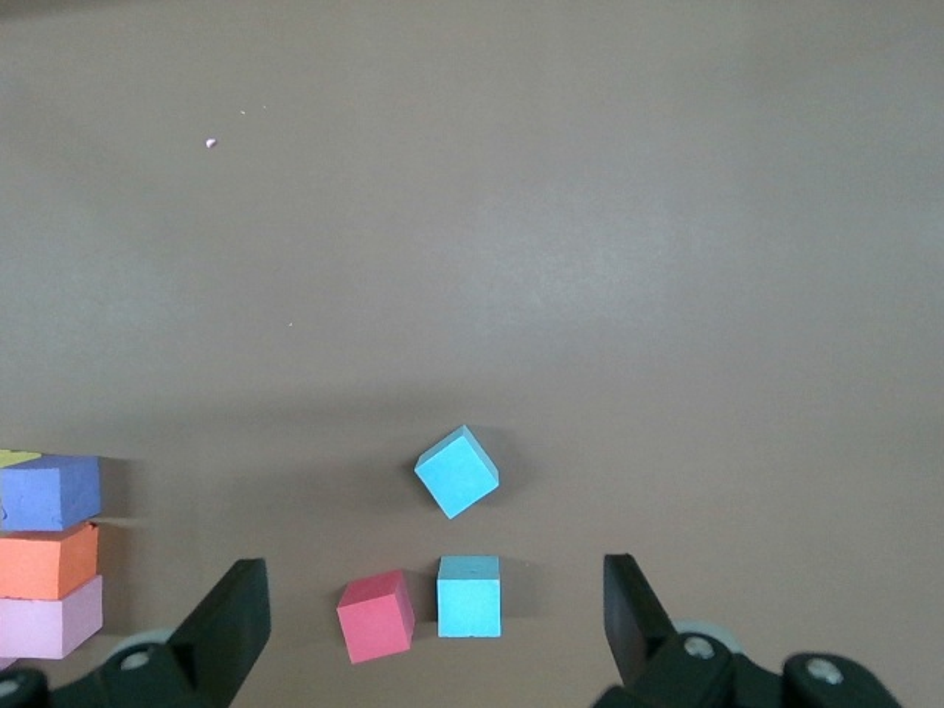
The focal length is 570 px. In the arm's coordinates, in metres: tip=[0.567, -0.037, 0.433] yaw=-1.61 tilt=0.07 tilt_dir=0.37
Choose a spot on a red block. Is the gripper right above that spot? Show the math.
Red block: at (375, 611)
Spot straight below the gripper: (473, 392)
Offset right in the picture ~ -0.096 m
Offset up in the picture ~ -0.209 m
Picture right, in the arm's axes = (cos(yaw), sin(yaw)) = (cos(-1.61), sin(-1.61)) = (-0.039, -0.999)
Picture up, in the arm's axes = (-sin(yaw), cos(yaw)) = (0.999, -0.039)
Move = offset right * picture right + offset up * picture up = -0.096 * (-0.039, -0.999) + (-0.209) * (0.999, -0.039) = (-0.205, 0.104) m
Target = tip + move = (0.567, -0.037) + (-0.205, 0.104) = (0.362, 0.067) m
Distance to move = sqrt((-0.205)**2 + 0.104**2) = 0.230 m
Lined up (within 0.02 m)? 0.230 >= 0.02, so no
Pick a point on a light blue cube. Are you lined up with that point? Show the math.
Light blue cube: at (457, 471)
Spot straight below the gripper: (473, 392)
Offset right in the picture ~ -0.013 m
Offset up in the picture ~ -0.069 m
Picture right, in the arm's axes = (cos(yaw), sin(yaw)) = (cos(-1.61), sin(-1.61)) = (-0.039, -0.999)
Picture up, in the arm's axes = (-sin(yaw), cos(yaw)) = (0.999, -0.039)
Move = offset right * picture right + offset up * picture up = -0.013 * (-0.039, -0.999) + (-0.069) * (0.999, -0.039) = (-0.068, 0.016) m
Target = tip + move = (0.567, -0.037) + (-0.068, 0.016) = (0.499, -0.021) m
Distance to move = sqrt((-0.068)**2 + 0.016**2) = 0.070 m
Lined up (within 0.02 m)? 0.070 >= 0.02, so no
